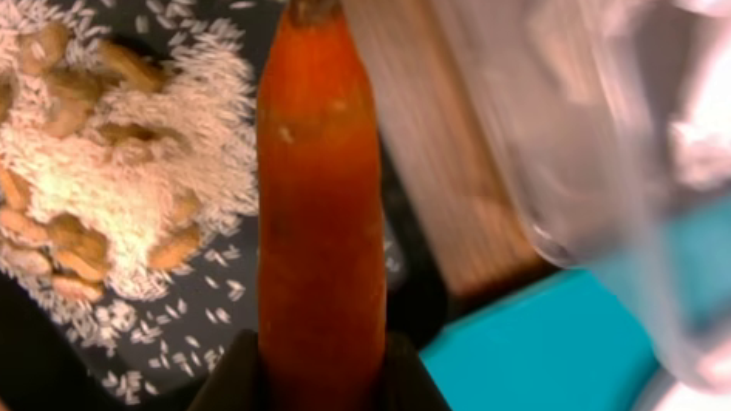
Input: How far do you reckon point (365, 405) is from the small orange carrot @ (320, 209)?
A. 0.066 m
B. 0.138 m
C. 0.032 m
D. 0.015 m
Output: C.
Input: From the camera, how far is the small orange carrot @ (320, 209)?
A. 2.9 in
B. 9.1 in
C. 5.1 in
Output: A.
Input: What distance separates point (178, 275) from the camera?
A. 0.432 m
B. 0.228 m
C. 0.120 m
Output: B.
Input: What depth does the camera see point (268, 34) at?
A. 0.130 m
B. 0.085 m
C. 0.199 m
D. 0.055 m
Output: C.
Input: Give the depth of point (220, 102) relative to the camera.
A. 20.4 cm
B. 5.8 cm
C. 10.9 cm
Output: A.
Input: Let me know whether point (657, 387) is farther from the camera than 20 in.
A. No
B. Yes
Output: A.
